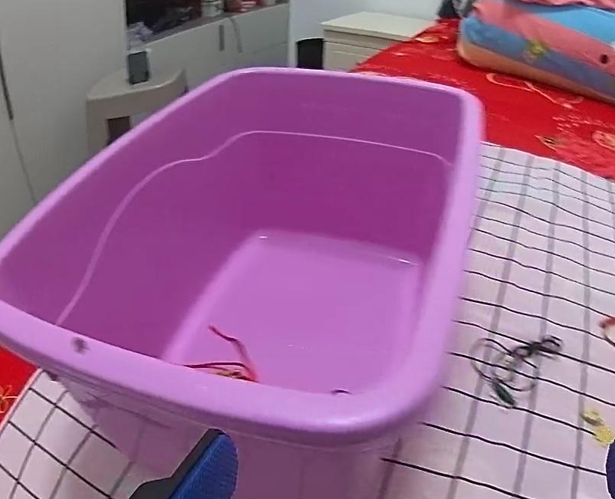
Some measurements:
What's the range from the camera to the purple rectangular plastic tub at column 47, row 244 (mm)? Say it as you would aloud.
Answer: Two hundred sixty millimetres.
